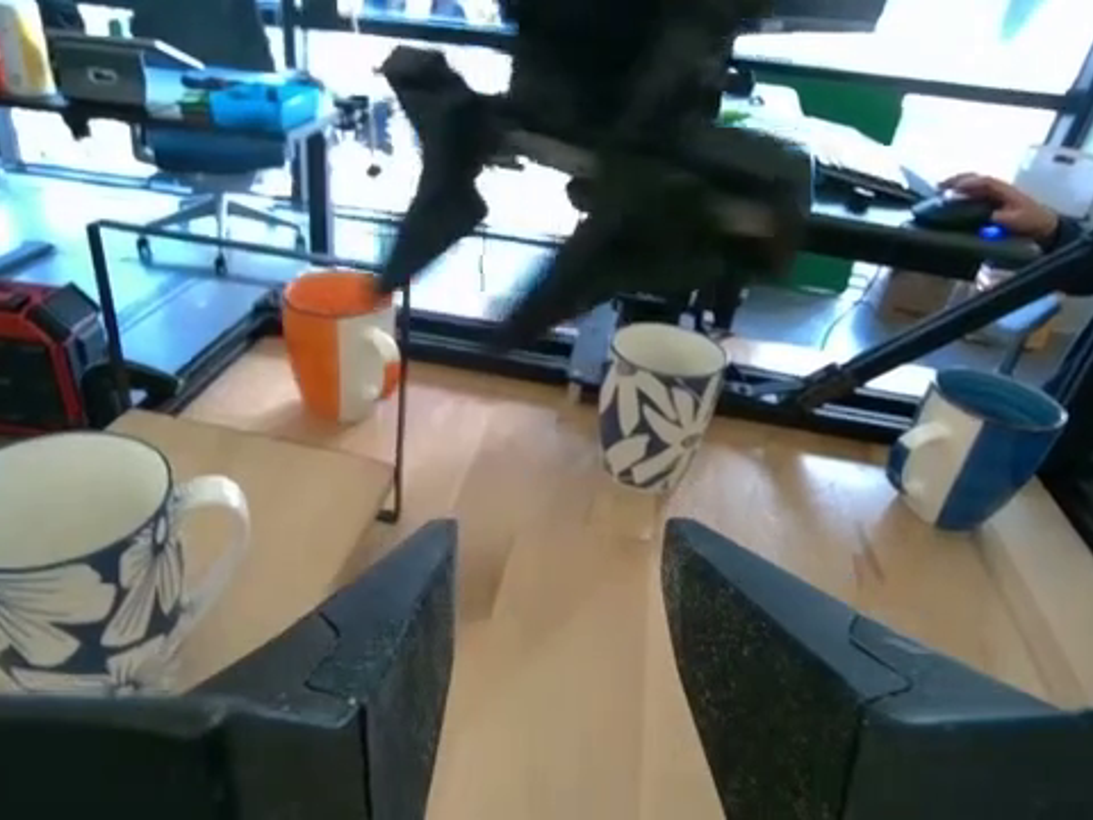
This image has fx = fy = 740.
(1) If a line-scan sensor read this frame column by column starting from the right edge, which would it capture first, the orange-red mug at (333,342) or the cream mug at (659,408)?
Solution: the cream mug
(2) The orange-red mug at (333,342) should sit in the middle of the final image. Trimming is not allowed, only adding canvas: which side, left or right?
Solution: left
